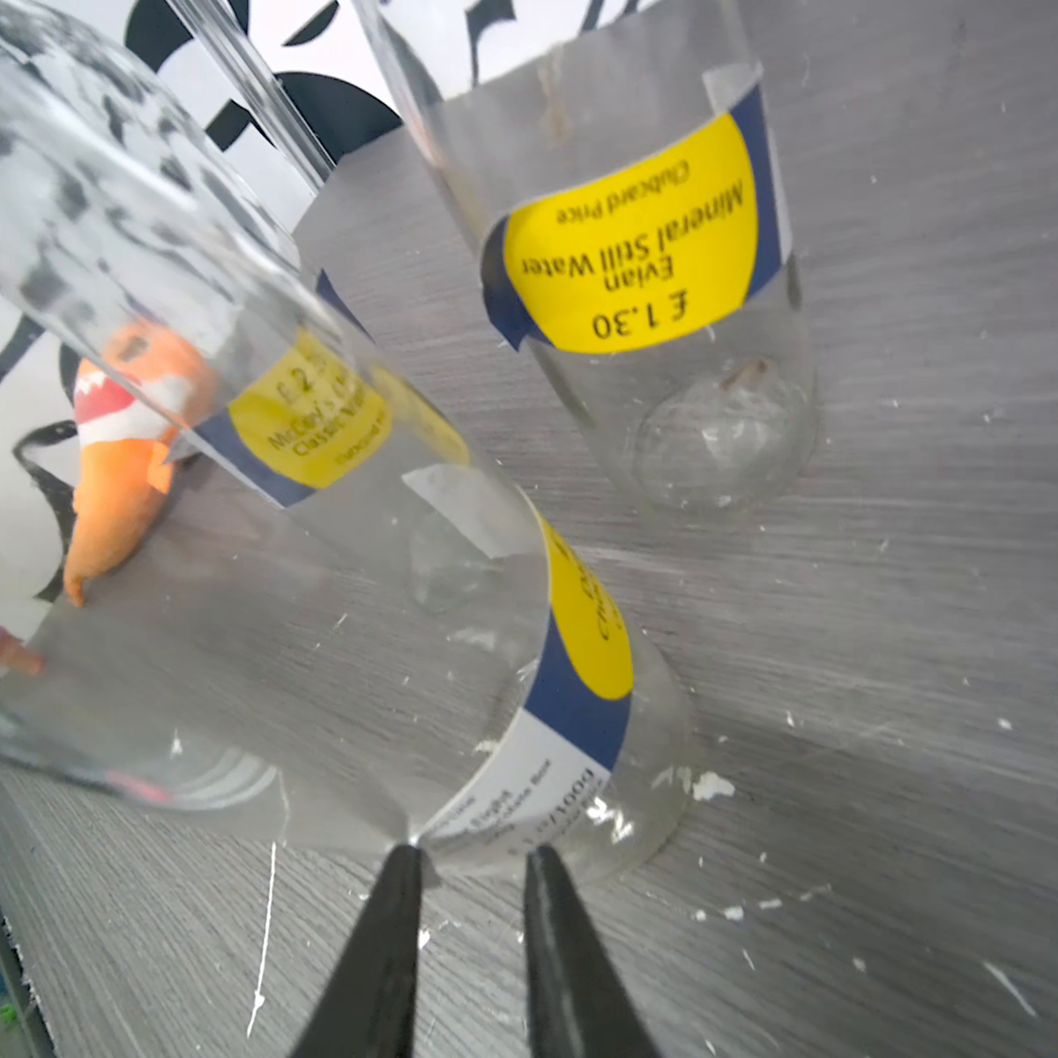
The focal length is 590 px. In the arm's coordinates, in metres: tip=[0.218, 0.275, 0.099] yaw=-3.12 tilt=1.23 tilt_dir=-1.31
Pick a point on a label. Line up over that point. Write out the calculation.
Label: pixel (622, 262)
Going straight down, the gripper lands at: (677, 942)
Error right in the picture ≈ 0.049 m, after correcting for the viewing angle (in raw pixels, the point is left of the landing spot)
Error up in the picture ≈ 0.092 m
Picture right, in the arm's axes = (cos(yaw), sin(yaw)) = (cos(-3.12), sin(-3.12)) = (-1.000, -0.022)
Picture up, in the arm's axes = (-sin(yaw), cos(yaw)) = (0.022, -1.000)
Move = error right × picture right + error up × picture up = 0.049 × (-1.000, -0.022) + 0.092 × (0.022, -1.000) = (-0.047, -0.093) m
New position = tip + move = (0.218, 0.275) + (-0.047, -0.093) = (0.171, 0.182) m
Length of the move = √((-0.047)² + (-0.093)²) = 0.104 m
Lined up already (within 0.02 m)? 0.104 ≥ 0.02, so no
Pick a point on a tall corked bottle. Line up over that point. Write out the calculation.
Tall corked bottle: pixel (587, 115)
Going straight down, the gripper lands at: (677, 942)
Error right in the picture ≈ 0.054 m, after correcting for the viewing angle (in raw pixels, the point is left of the landing spot)
Error up in the picture ≈ 0.094 m
Picture right, in the arm's axes = (cos(yaw), sin(yaw)) = (cos(-3.12), sin(-3.12)) = (-1.000, -0.022)
Picture up, in the arm's axes = (-sin(yaw), cos(yaw)) = (0.022, -1.000)
Move = error right × picture right + error up × picture up = 0.054 × (-1.000, -0.022) + 0.094 × (0.022, -1.000) = (-0.052, -0.095) m
New position = tip + move = (0.218, 0.275) + (-0.052, -0.095) = (0.166, 0.180) m
Length of the move = √((-0.052)² + (-0.095)²) = 0.108 m
Lined up already (within 0.02 m)? 0.108 ≥ 0.02, so no
